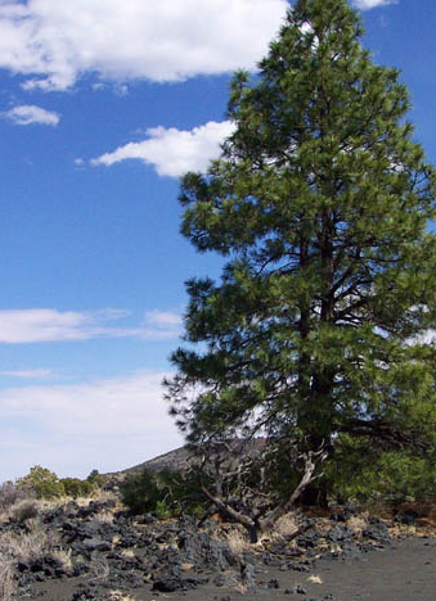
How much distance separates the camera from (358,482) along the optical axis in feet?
51.4

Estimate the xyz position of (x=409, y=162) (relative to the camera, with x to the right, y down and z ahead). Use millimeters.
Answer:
(3896, -2801, 15961)

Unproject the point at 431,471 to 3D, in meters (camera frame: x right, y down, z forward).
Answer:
(4.11, 3.30, 14.71)

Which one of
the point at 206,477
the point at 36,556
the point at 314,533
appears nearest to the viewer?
the point at 36,556

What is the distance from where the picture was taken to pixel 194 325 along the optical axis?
15609 millimetres

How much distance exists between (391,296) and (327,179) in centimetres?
268

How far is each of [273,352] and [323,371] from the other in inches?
52.1

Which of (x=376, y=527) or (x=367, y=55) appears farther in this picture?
(x=367, y=55)

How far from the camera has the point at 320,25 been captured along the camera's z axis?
16.7 metres

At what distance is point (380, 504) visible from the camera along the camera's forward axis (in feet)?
52.7

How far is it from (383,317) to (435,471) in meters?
3.19

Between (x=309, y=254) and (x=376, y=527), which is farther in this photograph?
(x=309, y=254)

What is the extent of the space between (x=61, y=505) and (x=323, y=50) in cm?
1164

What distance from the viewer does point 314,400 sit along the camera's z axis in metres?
14.7

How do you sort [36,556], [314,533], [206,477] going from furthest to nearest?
[206,477]
[314,533]
[36,556]

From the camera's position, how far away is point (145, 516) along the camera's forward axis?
15.5 metres

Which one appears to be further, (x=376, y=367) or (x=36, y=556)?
(x=376, y=367)

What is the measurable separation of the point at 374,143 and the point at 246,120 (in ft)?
8.82

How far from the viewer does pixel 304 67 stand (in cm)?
1613

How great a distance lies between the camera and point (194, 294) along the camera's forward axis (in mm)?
16250

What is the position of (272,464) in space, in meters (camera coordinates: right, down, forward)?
(1.11, 3.36, 15.78)

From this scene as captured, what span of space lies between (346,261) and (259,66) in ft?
15.8

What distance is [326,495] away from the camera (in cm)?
1622
